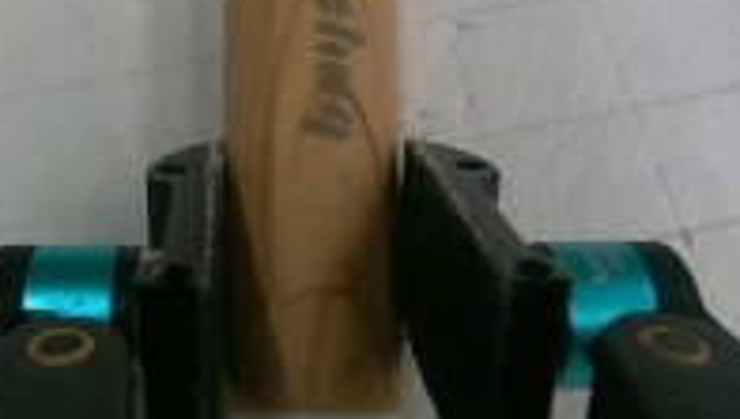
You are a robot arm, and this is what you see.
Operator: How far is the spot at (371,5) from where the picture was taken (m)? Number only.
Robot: 0.093
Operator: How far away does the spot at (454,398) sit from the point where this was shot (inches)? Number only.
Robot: 3.1
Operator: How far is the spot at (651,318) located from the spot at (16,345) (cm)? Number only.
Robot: 5.2
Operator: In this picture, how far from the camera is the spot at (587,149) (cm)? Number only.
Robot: 12.5
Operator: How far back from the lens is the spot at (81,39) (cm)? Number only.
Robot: 11.4
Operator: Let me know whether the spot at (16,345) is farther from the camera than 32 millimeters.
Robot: yep
